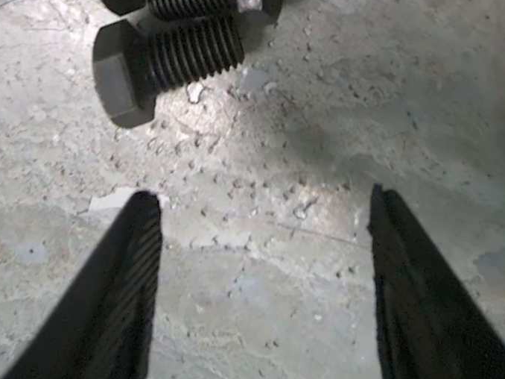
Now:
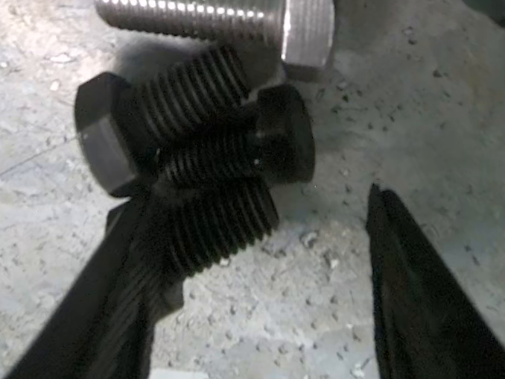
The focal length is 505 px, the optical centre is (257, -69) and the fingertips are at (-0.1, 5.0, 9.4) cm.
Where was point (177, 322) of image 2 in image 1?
[148, 147]
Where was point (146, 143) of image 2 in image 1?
out of view
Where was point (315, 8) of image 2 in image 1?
out of view
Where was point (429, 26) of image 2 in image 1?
out of view
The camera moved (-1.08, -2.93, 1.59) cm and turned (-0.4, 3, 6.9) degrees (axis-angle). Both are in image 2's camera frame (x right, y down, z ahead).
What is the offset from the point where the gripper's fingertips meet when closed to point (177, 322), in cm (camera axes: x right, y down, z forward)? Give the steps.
Same point in image 1: (148, 147)
Lens distortion: small
Without the rotation = (148, 147) rotated by (0.4, -3, -6.9) degrees = (147, 158)
Disparity in y = 158 − 322 = -164 px
Pixels from centre = 158 − (-69) = 227 px
Depth = (focal length × move down − pixels from centre × move ahead) ÷ disparity = (505 × (-2.93) − 227 × 1.59) ÷ (-164) = (-1479.65 − 360.93) ÷ (-164) = -1840.58 ÷ (-164) = 11.2 cm
Right of the camera ≈ -1.8 cm
Down from the camera ≈ 8.1 cm
Offset = (right, down, depth) − fingertips = (-1.8, 8.1, 11.2) − (-0.1, 5.0, 9.4) = (-1.7, 3.1, 1.8) cm
Between the fingers? no
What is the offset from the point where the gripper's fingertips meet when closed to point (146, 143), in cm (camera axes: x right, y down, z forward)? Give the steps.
Same point in image 1: out of view, so can't triangulate
Depth by eye ≈ 10.1 cm
Right of the camera ≈ -2.2 cm
Down from the camera ≈ 4.0 cm
Offset = (right, down, depth) − fingertips = (-2.2, 4.0, 10.1) − (-0.1, 5.0, 9.4) = (-2.1, -1.0, 0.7) cm
Between the fingers? maybe
